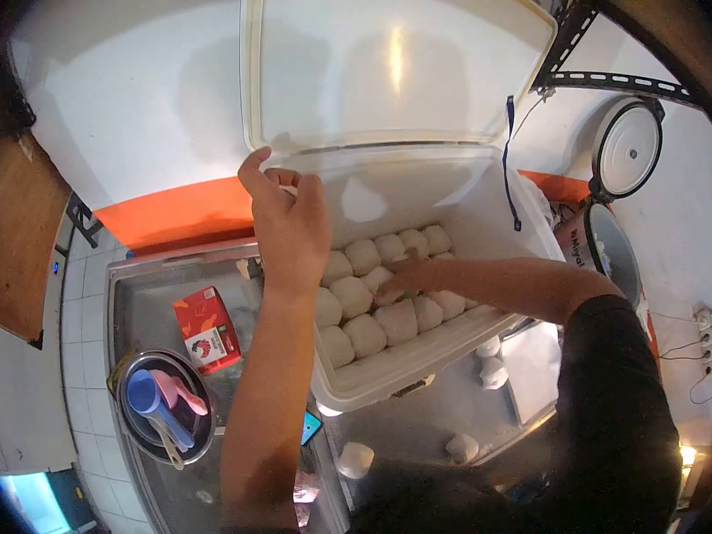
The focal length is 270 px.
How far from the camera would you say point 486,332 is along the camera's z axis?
30.9 cm

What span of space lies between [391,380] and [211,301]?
1.430 feet

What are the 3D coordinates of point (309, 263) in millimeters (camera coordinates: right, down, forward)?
(-38, -3, 222)

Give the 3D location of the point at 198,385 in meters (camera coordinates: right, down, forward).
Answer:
(-0.315, 0.237, 0.442)

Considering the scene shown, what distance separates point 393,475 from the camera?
49.7 centimetres

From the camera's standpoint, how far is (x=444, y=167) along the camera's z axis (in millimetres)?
477

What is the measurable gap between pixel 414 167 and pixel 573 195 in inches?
42.60

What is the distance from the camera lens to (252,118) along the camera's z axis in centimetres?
27.2

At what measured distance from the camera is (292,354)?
222 millimetres

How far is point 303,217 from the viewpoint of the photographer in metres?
0.22

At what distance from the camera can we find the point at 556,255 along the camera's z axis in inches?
16.53

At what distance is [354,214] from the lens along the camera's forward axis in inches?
20.35

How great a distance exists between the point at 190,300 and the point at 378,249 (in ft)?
1.46

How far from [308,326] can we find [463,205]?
1.697 ft

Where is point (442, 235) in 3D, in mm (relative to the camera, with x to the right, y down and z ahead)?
(223, -81, 681)

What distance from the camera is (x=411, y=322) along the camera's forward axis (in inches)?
20.14
